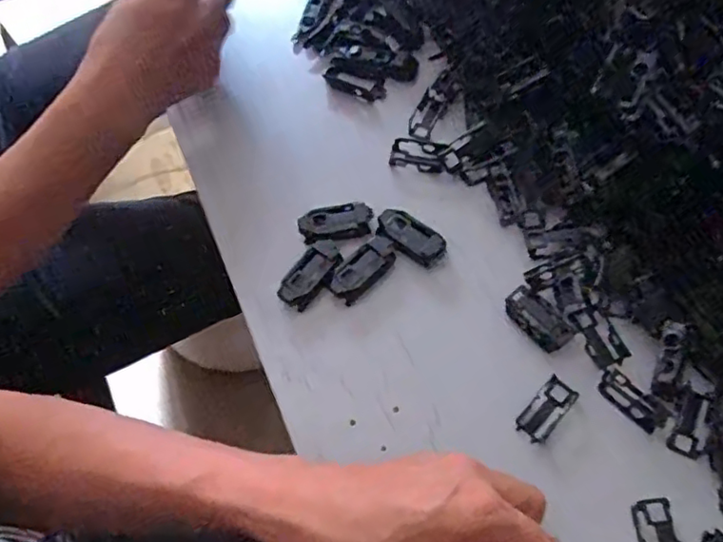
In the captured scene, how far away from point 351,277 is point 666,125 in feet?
0.710

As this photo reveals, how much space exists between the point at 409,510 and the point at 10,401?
22.4 centimetres

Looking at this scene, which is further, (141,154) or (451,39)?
(141,154)

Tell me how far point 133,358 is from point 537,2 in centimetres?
47.7

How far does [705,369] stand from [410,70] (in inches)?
11.49

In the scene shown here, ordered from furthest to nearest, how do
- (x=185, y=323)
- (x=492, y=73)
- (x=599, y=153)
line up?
(x=185, y=323) → (x=492, y=73) → (x=599, y=153)

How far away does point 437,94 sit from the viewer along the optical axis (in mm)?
457

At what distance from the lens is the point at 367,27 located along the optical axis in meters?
0.492

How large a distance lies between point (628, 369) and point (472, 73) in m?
0.236

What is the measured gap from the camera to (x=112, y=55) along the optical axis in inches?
15.80

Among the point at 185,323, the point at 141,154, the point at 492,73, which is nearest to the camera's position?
the point at 492,73

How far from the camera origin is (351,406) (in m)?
0.366

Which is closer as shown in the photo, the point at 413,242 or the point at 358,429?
the point at 358,429

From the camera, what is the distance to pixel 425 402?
365 mm

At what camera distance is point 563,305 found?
1.237 feet

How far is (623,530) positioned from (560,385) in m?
0.082

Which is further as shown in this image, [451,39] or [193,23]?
[451,39]

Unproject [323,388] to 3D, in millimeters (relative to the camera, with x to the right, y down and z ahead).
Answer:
(-23, 72, 370)

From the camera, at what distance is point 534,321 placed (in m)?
0.369

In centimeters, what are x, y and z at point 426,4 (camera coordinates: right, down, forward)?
(5.2, -21.2, 48.1)

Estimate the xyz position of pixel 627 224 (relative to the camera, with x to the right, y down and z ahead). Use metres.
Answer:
(0.166, -0.029, 0.380)

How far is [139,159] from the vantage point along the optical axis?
0.885 metres

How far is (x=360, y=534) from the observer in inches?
10.34
